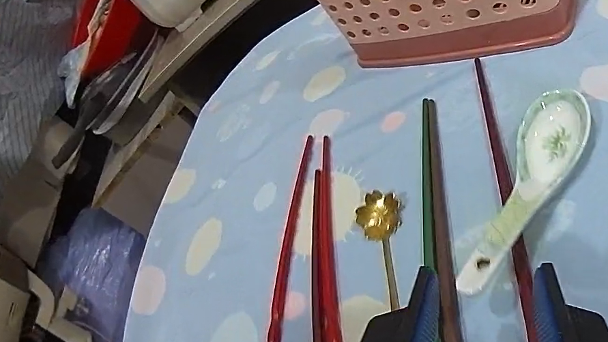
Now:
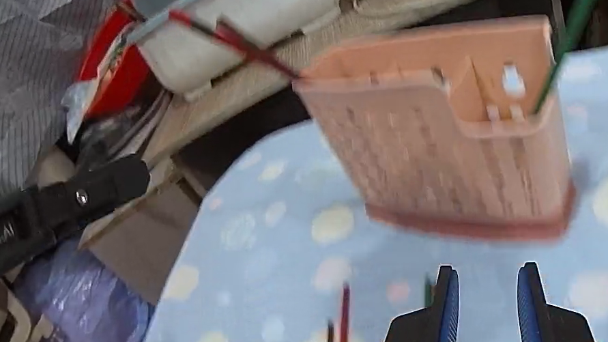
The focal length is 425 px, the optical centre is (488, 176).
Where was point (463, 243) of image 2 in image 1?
[458, 60]
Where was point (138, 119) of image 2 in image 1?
[133, 63]
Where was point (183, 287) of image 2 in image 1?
[181, 189]
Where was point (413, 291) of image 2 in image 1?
[408, 117]
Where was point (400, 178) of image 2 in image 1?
[384, 3]
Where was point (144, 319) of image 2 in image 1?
hidden
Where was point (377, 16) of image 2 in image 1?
out of view
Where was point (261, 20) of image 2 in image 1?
out of view
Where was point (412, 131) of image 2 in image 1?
out of view
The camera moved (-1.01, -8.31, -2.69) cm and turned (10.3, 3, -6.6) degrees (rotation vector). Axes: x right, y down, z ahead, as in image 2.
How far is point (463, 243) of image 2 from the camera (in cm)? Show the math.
Same point in image 1: (458, 60)
Lens distortion: small
Corrected for the turn = (458, 60) rotated by (-10.3, -3, 6.6) degrees = (446, 135)
Parallax in y = 135 − 243 = -108 px
Pixels from centre = 135 − 176 = -41 px
Depth = (focal length × move down − pixels from centre × move ahead) ÷ parallax = (425 × (-8.31) − (-41) × (-2.69)) ÷ (-108) = (-3531.75 − 110.29) ÷ (-108) = -3642.04 ÷ (-108) = 33.7 cm
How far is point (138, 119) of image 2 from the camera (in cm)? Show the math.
Same point in image 1: (133, 63)
Lens distortion: too large to triangulate
Estimated depth ≈ 61.5 cm
